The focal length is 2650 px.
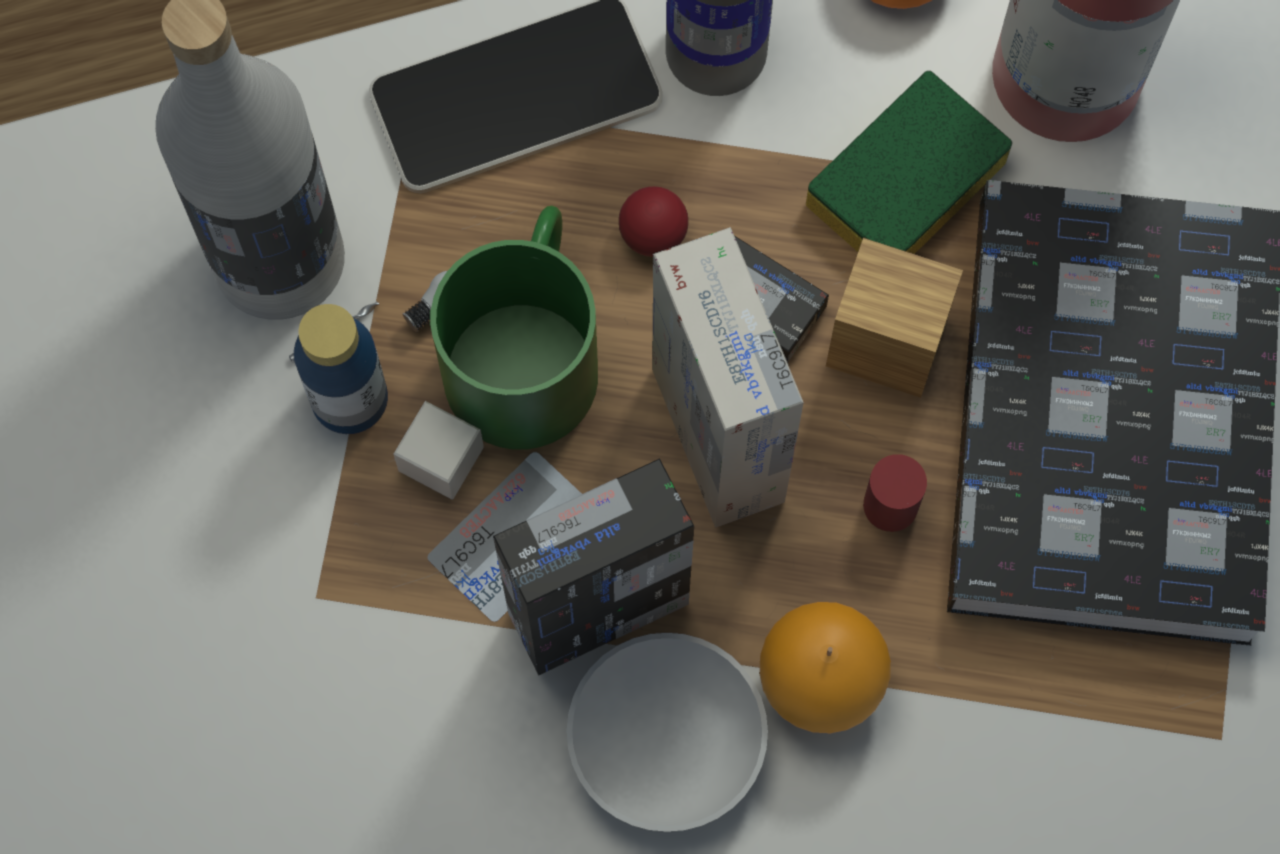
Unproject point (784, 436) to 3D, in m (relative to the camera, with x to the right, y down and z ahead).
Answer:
(0.073, 0.005, 1.346)

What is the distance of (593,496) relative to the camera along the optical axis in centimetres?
130.4

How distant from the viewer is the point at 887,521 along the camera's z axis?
1.448 m

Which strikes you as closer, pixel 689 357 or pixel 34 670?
pixel 689 357

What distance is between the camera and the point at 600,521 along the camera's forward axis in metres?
1.300

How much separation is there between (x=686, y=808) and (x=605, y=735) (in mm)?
59

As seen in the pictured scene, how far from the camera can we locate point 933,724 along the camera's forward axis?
1.433m

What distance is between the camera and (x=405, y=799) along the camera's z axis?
4.662 ft

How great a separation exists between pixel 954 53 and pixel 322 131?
372mm

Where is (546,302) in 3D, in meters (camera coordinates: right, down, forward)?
(-0.053, -0.070, 1.490)

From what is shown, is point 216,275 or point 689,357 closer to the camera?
point 689,357

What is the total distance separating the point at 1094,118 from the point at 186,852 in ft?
2.129

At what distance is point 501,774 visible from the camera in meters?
1.425

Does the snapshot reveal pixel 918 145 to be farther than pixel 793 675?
Yes

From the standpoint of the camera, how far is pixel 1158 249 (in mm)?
1481

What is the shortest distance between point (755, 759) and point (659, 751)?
55 mm

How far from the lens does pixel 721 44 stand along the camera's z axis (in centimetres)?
148.1

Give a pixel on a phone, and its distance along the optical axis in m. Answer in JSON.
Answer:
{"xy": [515, 94], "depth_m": 1.538}
